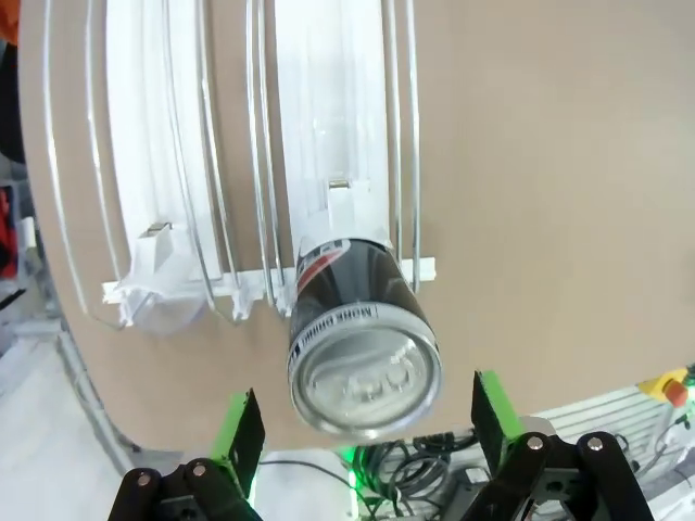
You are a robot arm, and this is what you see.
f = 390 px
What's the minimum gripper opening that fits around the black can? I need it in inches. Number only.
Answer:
2.0
